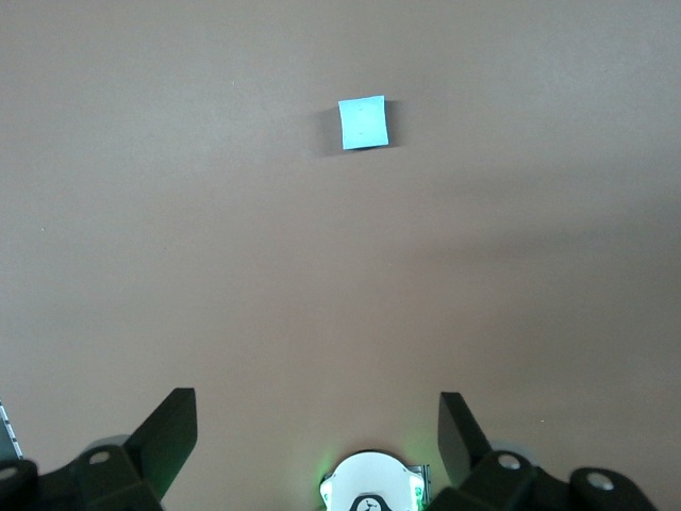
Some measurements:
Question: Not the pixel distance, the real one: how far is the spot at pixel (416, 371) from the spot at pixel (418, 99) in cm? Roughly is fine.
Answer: approximately 43 centimetres

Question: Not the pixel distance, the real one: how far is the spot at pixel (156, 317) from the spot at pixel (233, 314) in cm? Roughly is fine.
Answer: approximately 13 centimetres

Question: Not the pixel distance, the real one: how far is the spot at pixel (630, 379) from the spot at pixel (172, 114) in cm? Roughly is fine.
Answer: approximately 84 centimetres

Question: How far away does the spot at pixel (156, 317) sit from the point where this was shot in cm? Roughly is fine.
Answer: approximately 69 centimetres

